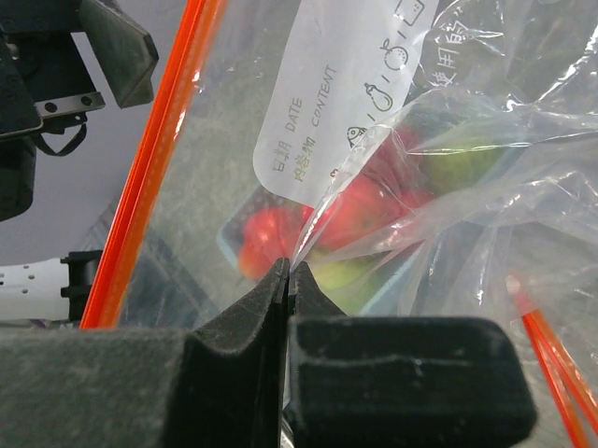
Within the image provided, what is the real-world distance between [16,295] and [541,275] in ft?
1.685

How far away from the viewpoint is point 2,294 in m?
0.409

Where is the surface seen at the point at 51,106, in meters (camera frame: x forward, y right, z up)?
(0.228, -0.159, 0.072)

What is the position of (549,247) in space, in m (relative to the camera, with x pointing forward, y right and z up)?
(0.217, 0.146, -0.016)

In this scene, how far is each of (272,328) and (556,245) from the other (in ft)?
0.692

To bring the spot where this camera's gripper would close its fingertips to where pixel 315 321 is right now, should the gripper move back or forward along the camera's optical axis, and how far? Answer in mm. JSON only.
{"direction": "back", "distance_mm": 115}

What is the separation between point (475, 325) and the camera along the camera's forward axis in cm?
3.4

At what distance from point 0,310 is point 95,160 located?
0.346m

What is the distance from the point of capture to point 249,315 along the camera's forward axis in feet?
0.284

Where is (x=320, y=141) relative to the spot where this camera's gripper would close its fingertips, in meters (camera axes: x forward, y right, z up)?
(-0.014, 0.009, 0.046)

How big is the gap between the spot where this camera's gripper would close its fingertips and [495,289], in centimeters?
12.2

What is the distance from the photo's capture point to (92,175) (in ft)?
2.270

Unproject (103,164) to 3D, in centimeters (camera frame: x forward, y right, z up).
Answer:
(69.6, -38.7, 10.8)

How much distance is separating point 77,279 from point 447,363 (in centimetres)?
50.4

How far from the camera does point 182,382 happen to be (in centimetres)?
3.1

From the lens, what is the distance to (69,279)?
43.6cm

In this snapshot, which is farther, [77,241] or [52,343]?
[77,241]

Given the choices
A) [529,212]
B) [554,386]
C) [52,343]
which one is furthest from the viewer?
[554,386]

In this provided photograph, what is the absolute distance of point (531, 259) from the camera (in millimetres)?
216

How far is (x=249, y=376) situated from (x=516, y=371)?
0.034m

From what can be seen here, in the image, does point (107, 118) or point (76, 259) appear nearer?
point (76, 259)

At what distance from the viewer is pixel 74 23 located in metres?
0.217

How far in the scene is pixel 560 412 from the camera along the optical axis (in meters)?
0.300

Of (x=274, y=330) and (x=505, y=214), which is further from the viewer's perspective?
(x=505, y=214)

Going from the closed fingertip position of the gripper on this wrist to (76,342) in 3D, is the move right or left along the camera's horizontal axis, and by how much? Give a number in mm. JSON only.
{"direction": "left", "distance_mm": 18}

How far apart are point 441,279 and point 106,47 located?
0.751ft

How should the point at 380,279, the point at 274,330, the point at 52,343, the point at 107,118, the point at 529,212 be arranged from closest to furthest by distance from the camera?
1. the point at 52,343
2. the point at 274,330
3. the point at 380,279
4. the point at 529,212
5. the point at 107,118
